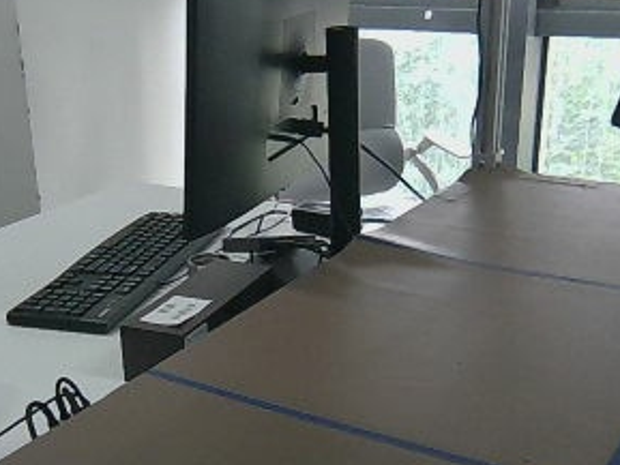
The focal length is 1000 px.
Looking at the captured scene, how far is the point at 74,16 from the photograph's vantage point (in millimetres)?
2114

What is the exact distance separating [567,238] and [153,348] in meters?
0.511

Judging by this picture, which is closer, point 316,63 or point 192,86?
point 192,86

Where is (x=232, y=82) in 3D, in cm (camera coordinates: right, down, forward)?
(-8.1, -15.5, 106.1)

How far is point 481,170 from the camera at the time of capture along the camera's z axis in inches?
56.77

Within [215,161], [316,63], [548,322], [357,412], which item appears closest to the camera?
[357,412]

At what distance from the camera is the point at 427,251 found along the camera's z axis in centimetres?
115.4

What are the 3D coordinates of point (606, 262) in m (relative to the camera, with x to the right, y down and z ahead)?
(0.325, 0.034, 1.117)

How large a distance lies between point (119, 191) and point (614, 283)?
88.4 cm

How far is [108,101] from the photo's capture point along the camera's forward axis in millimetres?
2240

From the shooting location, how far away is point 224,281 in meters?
1.118

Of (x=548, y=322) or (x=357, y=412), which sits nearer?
(x=357, y=412)

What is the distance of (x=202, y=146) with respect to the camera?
1012 mm

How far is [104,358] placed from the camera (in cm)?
104.1

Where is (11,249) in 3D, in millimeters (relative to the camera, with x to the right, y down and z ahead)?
(-416, 23, 1378)

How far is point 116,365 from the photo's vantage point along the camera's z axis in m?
1.029

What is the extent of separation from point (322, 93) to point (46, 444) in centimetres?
68.4

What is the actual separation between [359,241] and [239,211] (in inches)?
6.19

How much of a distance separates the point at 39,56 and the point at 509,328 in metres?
1.389

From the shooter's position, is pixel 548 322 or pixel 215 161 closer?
pixel 548 322

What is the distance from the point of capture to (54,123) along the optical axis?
2102 mm

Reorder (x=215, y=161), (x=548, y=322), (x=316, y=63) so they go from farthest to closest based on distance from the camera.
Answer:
(x=316, y=63), (x=215, y=161), (x=548, y=322)

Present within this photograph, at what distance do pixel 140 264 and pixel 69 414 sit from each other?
437mm
